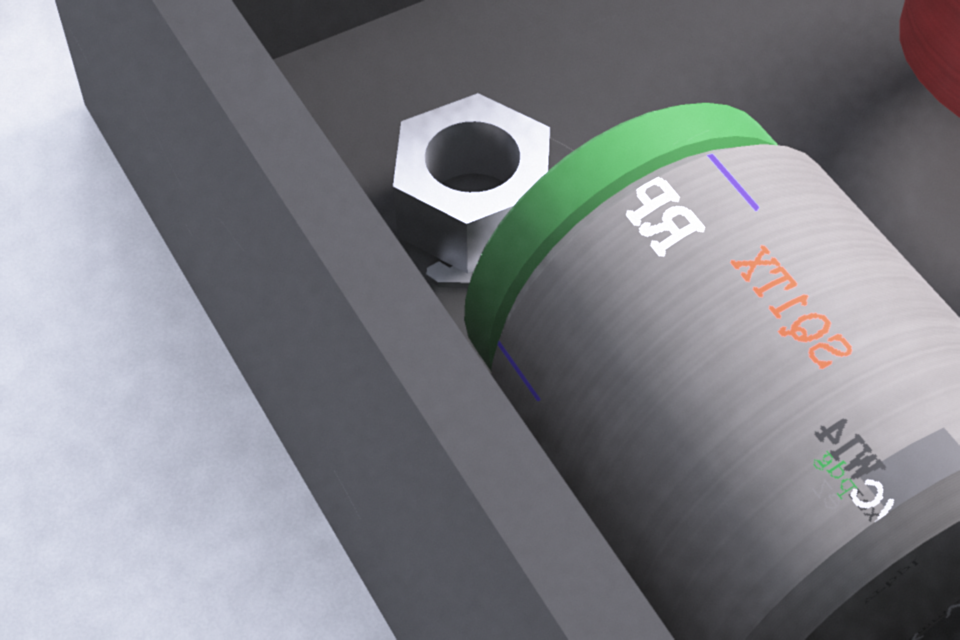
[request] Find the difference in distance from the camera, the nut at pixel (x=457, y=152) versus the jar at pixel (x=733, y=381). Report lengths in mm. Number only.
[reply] 132
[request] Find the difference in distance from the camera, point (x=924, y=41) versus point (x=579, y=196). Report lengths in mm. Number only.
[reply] 68
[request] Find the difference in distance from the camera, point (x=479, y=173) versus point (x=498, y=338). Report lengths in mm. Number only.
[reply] 90
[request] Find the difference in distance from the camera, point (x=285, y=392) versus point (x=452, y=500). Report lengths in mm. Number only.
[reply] 99
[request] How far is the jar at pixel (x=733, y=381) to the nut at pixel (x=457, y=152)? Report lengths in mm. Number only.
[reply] 152
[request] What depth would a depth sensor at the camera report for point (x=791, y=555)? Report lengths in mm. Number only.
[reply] 290
